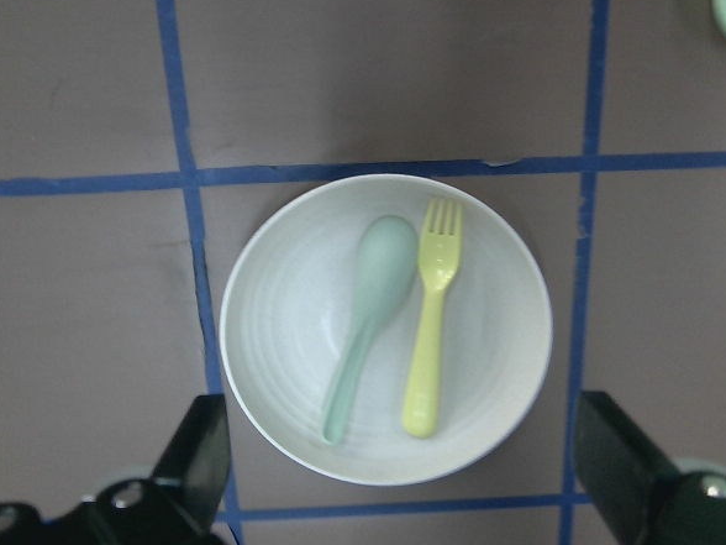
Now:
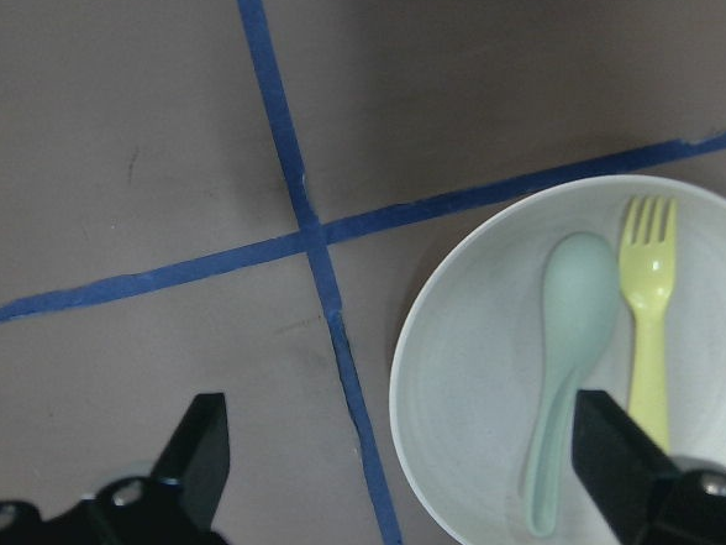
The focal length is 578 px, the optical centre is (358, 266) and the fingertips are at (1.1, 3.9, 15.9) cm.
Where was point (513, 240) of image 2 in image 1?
[340, 211]
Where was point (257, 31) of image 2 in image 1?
[166, 9]
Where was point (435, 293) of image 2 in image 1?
[270, 240]
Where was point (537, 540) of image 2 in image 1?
[326, 447]
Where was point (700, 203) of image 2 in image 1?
[480, 212]
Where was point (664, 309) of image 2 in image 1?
[447, 288]
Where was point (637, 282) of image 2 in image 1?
[430, 262]
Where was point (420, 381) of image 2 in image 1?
[255, 307]
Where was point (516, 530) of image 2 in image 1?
[313, 438]
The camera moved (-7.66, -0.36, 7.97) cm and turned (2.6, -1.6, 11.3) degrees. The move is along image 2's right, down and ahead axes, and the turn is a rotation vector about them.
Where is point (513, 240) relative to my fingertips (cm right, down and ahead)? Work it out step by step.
Match in image 1: (340, 211)
Lens distortion: small
With the camera's turn undone = (340, 211) rotated by (-2.6, 1.6, -11.3) degrees = (348, 240)
Disparity in x = 348 − 513 = -165 px
Pixels from centre = 348 − 358 = -10 px
Depth = (focal length × move right − pixels from centre × move ahead) / disparity = (578 × (-7.66) − (-10) × 7.97) / (-165) = (-4427.48 − (-79.7)) / (-165) = -4347.78 / (-165) = 26.4 cm
Right of the camera = (x − centre x) × depth / focal length = (513 − 358) × 26.4 / 578 = 7.1 cm
Down from the camera = (y − centre y) × depth / focal length = (240 − 266) × 26.4 / 578 = -1.2 cm
Offset = (right, down, depth) − fingertips = (7.1, -1.2, 26.4) − (1.1, 3.9, 15.9) = (6.0, -5.1, 10.5) cm
If I closed now, would that point be between the fingertips? no
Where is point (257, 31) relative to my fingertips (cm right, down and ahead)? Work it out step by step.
Match in image 1: (166, 9)
Lens distortion: small
With the camera's turn undone = (166, 9) rotated by (-2.6, 1.6, -11.3) degrees = (144, 82)
Disparity in x = 144 − 257 = -113 px
Pixels from centre = 144 − 358 = -214 px
Depth = (focal length × move right − pixels from centre × move ahead) / disparity = (578 × (-7.66) − (-214) × 7.97) / (-113) = (-4427.48 − (-1705.58)) / (-113) = -2721.9 / (-113) = 24.1 cm
Right of the camera = (x − centre x) × depth / focal length = (257 − 358) × 24.1 / 578 = -4.2 cm
Down from the camera = (y − centre y) × depth / focal length = (31 − 266) × 24.1 / 578 = -9.8 cm
Offset = (right, down, depth) − fingertips = (-4.2, -9.8, 24.1) − (1.1, 3.9, 15.9) = (-5.3, -13.7, 8.2) cm
If I closed now, would that point be between the fingertips? no
